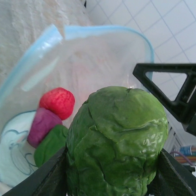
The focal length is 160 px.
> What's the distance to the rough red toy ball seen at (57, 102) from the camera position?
32.4 cm
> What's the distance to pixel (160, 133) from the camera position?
7.4 cm
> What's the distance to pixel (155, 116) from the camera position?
7.5 cm
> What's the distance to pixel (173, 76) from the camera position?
60.4 cm
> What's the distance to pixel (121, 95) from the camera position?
8.0 cm
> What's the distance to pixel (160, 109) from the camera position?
7.9 cm
